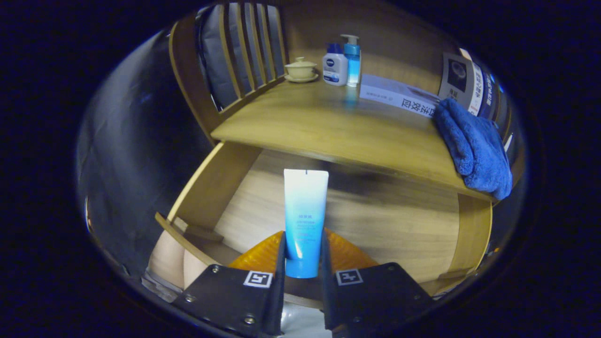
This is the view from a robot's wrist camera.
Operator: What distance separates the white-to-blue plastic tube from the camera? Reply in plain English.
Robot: In this image, the depth of the white-to-blue plastic tube is roughly 12.5 centimeters.
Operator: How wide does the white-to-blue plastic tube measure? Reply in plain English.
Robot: Width-wise, the white-to-blue plastic tube comes in at 3.2 centimeters.
